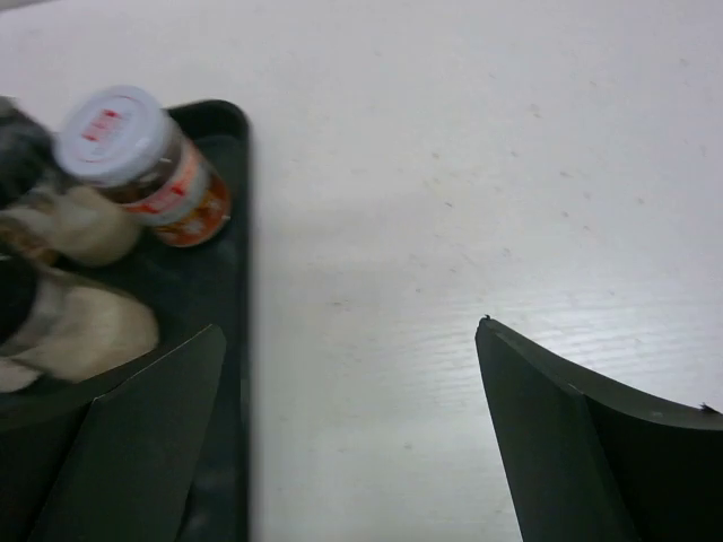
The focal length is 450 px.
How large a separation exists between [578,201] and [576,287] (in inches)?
2.33

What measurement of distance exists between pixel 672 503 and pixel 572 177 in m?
0.269

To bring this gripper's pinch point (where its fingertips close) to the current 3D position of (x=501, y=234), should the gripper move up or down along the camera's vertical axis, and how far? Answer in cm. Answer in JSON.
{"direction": "up", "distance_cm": 4.5}

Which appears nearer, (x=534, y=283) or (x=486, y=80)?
(x=534, y=283)

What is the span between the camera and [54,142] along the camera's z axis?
0.247 metres

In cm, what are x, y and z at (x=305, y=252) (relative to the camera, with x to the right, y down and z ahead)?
(-3.9, -1.5, 30.4)

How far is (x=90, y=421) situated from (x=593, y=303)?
0.840ft

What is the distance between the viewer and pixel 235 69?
0.384 metres

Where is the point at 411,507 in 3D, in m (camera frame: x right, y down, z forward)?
(0.026, 0.123, 0.234)

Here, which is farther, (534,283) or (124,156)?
(534,283)

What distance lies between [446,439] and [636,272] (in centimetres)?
14.8

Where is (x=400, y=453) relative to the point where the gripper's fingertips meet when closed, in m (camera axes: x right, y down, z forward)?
(0.025, 0.079, 0.096)

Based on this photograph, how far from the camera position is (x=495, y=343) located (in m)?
0.127

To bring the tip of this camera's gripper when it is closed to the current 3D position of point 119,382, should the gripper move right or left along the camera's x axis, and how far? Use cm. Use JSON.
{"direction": "left", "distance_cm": 4.7}

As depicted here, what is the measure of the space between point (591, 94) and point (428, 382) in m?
0.233

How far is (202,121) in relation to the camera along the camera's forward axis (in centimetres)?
34.7

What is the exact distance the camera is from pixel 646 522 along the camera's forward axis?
6.3 centimetres

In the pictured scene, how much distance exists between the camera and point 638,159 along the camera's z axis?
0.286 metres

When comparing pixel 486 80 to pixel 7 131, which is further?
pixel 486 80

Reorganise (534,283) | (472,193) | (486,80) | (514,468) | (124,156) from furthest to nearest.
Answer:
(486,80), (472,193), (534,283), (124,156), (514,468)

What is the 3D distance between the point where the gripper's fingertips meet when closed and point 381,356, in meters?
0.123

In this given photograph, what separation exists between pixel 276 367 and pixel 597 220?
0.722ft

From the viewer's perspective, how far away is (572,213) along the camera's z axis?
28.0 centimetres

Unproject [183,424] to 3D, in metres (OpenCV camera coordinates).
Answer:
(-0.047, 0.039, 0.116)

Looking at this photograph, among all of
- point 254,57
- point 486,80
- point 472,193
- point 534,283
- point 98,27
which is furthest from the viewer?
point 98,27

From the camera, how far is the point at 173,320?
30.0cm

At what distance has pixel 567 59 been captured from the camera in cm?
32.6
